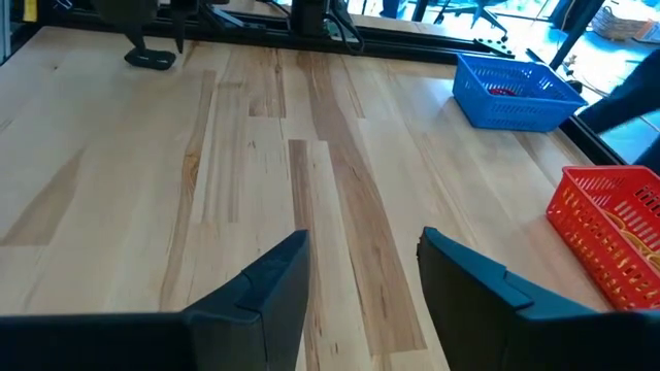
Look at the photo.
(1) How far past the fingertips, in the pointing direction, is the blue basket at 547,101? (in m) Tell me briefly.
Solution: Roughly 0.340 m.
(2) At what distance from the camera does the red basket at 617,190 appear? (in m) Answer in a sentence.
Solution: Its depth is about 0.362 m.
(3) How much left-right adjustment before the fingers are lined up with the red basket at 617,190? (in m) Tell me briefly.
Solution: Estimate: 0.294 m right.
(4) Give me the in-plane correction for aiming the gripper at the blue basket at 547,101. (in m) Answer in a sentence.
Solution: Move 0.256 m right and 0.007 m up to align with the blue basket at 547,101.
